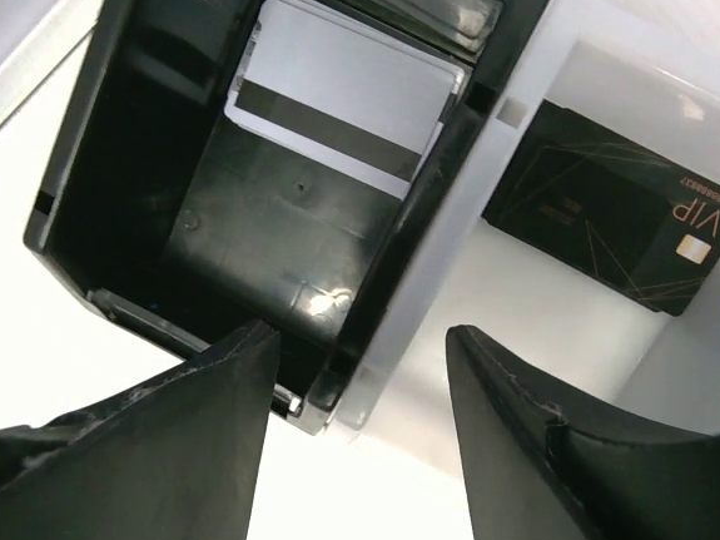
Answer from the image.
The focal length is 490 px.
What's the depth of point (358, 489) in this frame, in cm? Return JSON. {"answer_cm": 25}
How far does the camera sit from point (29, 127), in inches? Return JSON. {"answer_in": 10}
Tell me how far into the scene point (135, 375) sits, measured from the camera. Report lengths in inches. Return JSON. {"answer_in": 10}
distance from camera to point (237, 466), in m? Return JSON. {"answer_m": 0.11}
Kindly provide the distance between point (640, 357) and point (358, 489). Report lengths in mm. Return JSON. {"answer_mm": 152}
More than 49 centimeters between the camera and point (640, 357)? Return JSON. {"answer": false}
